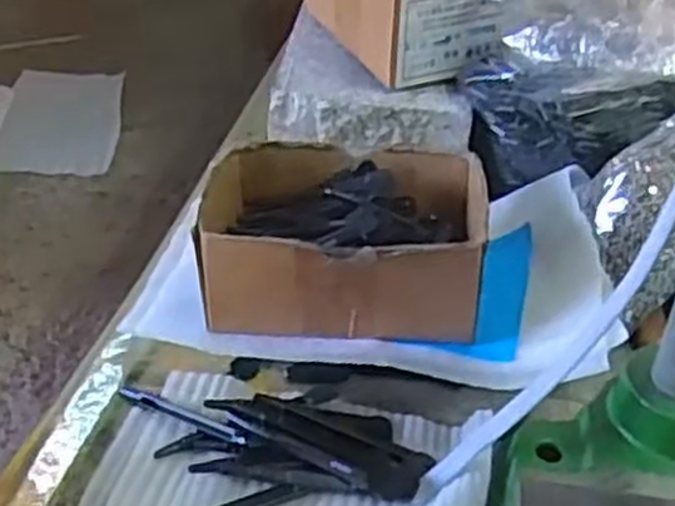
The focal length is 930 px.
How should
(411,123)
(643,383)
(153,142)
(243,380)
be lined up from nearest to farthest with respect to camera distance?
(643,383) < (243,380) < (411,123) < (153,142)

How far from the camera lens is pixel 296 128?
641 millimetres

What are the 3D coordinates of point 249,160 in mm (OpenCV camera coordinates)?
(-56, -59, 596)

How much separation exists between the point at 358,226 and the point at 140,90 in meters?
1.367

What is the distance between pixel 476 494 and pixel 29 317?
1009 mm

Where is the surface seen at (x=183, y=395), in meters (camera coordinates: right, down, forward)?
(-0.083, 0.077, 0.505)

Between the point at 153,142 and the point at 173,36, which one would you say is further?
the point at 173,36

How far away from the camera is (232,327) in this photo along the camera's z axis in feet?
1.745

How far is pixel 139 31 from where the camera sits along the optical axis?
199.0 centimetres

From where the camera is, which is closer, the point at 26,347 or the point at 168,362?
the point at 168,362

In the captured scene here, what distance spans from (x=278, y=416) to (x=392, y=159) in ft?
0.672

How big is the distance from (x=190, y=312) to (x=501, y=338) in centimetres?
18.2

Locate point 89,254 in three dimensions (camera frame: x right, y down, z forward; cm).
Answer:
(-37.1, 0.3, 139.8)

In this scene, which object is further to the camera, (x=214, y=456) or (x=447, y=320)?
(x=447, y=320)

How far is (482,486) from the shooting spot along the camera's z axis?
451 mm

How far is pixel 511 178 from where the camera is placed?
25.48 inches

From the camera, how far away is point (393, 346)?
523mm

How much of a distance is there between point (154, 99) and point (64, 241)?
45.6cm

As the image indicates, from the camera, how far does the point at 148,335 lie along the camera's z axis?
0.540m

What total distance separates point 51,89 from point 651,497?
157.4 centimetres

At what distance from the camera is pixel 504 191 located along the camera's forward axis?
0.651 m

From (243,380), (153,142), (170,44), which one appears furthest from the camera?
(170,44)

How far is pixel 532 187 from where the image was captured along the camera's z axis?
2.016 feet
